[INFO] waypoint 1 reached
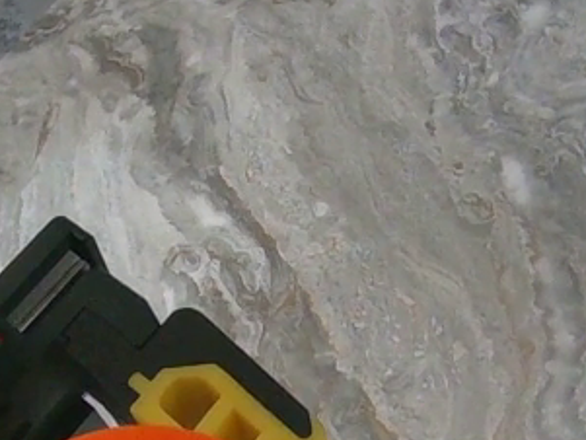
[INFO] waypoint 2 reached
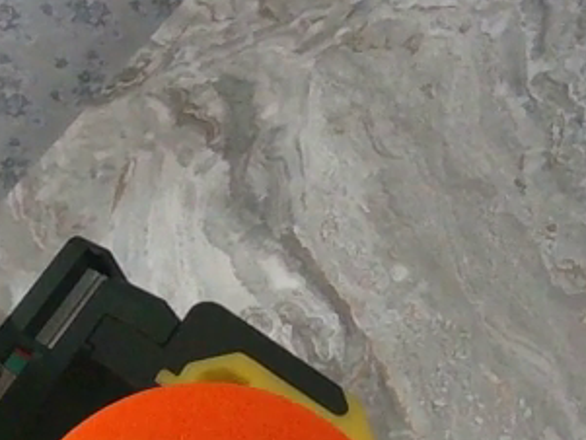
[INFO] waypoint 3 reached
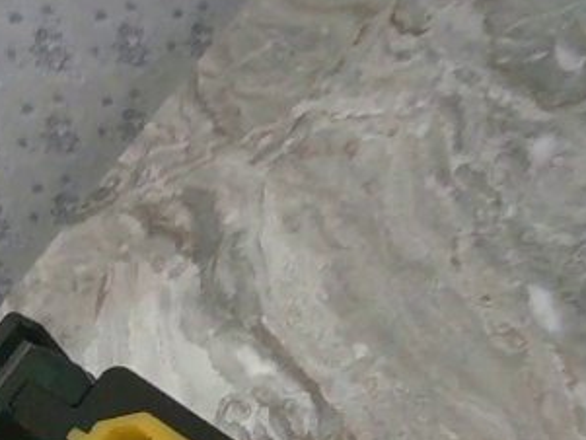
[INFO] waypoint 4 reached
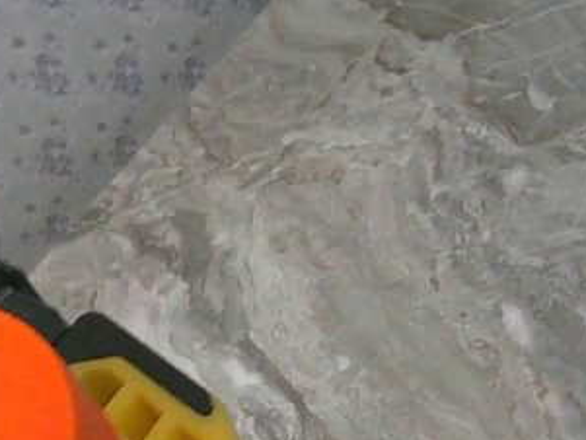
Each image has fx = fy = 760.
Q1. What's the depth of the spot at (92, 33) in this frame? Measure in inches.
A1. Its depth is about 30.3in.

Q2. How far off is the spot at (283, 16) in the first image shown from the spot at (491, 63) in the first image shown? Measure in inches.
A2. Looks like 6.3in.

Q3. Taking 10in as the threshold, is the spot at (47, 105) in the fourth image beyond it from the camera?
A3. yes

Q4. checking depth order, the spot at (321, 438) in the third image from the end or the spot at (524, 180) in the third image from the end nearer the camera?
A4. The spot at (321, 438) in the third image from the end, I think.

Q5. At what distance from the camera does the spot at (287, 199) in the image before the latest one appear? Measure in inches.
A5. Roughly 23.7in.

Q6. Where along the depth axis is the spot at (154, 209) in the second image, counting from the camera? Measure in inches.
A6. The camera is 23.0in from the spot at (154, 209) in the second image.

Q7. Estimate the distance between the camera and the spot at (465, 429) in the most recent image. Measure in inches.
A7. It's 18.0in away.

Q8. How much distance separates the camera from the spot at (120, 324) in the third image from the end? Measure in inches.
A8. Around 6.3in.

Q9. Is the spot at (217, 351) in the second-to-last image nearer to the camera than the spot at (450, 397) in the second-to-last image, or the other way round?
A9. That would be the spot at (450, 397) in the second-to-last image.

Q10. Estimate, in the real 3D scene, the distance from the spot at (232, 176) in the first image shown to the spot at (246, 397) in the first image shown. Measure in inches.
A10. Looks like 14.8in.

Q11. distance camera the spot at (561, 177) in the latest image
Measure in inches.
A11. Somewhere near 20.9in.

